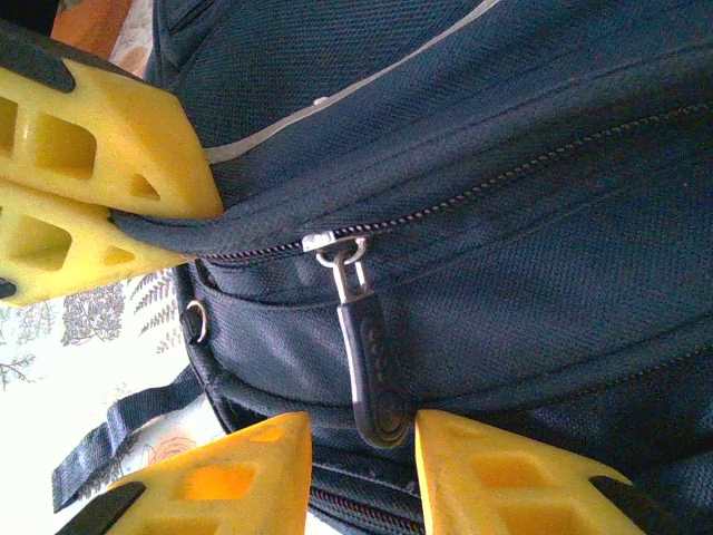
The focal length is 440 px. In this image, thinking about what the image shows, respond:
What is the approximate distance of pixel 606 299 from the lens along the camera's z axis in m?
0.079

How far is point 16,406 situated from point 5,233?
276 millimetres

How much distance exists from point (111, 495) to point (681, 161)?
4.21 inches

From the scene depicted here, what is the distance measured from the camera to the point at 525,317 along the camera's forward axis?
83mm

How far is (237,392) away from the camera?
0.368 feet

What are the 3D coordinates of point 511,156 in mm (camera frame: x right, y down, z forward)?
(29, -21, 83)

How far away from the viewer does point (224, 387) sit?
113mm

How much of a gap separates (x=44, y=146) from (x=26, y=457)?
27.0 cm

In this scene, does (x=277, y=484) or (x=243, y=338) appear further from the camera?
(x=243, y=338)

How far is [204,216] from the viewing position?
0.322ft

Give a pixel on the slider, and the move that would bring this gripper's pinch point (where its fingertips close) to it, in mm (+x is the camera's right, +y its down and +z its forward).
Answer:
(323,241), offset (-8, -40, -11)

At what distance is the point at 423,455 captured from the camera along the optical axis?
0.255 ft

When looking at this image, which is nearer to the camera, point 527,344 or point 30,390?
point 527,344

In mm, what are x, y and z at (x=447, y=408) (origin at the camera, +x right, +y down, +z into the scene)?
(19, 30, 92)

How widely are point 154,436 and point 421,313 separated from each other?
7.91 inches

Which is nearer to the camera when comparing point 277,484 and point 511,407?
point 277,484

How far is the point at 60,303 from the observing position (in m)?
0.313

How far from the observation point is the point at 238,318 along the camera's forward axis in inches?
4.32
